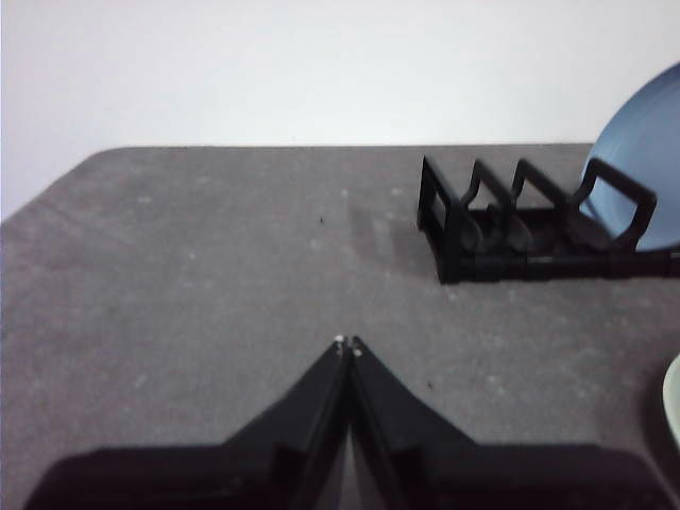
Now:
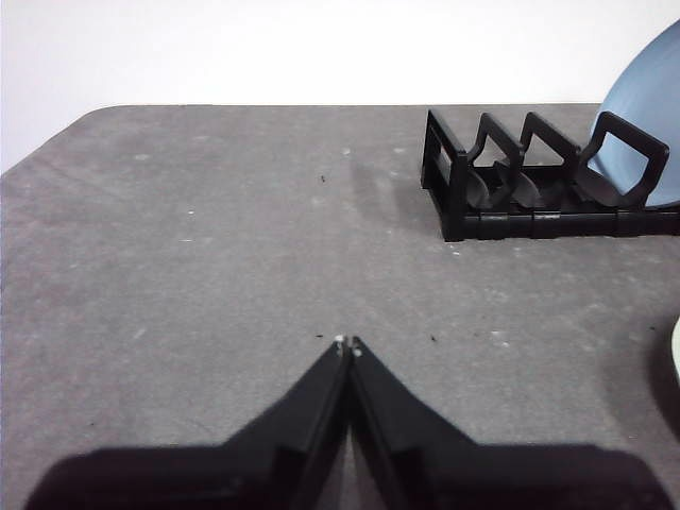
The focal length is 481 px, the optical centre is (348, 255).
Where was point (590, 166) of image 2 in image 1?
[581, 209]
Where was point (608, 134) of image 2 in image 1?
[598, 178]
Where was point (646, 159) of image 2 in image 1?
[635, 204]
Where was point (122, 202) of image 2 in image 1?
[125, 246]
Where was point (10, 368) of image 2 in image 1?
[12, 417]
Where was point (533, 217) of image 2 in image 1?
[527, 260]
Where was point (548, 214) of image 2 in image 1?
[541, 257]
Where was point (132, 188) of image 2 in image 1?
[135, 232]
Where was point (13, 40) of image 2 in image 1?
[21, 86]
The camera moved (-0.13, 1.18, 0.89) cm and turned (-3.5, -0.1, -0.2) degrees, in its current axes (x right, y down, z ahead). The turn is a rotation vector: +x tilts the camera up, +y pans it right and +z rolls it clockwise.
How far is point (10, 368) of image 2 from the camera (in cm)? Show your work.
Same point in image 1: (12, 417)
Lens distortion: small
With the camera's turn undone = (12, 417) rotated by (3.5, 0.1, 0.2) degrees = (19, 384)
Disparity in y = 384 - 368 = 16 px
Pixels from centre = 384 - 255 = 129 px
Depth = (focal length · move down - pixels from centre · move ahead) / disparity = (481 · 1.18 - 129 · 0.89) / 16 = (567.58 - 114.81) / 16 = 452.77 / 16 = 28.3 cm
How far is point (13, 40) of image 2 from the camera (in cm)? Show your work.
Same point in image 1: (21, 86)
Lens distortion: small
With the camera's turn undone = (21, 86) rotated by (3.5, 0.1, 0.2) degrees = (15, 51)
Disparity in y = 51 - 40 = 11 px
Pixels from centre = 51 - 255 = -204 px
Depth = (focal length · move down - pixels from centre · move ahead) / disparity = (481 · 1.18 - (-204) · 0.89) / 11 = (567.58 - (-181.56)) / 11 = 749.14 / 11 = 68.1 cm
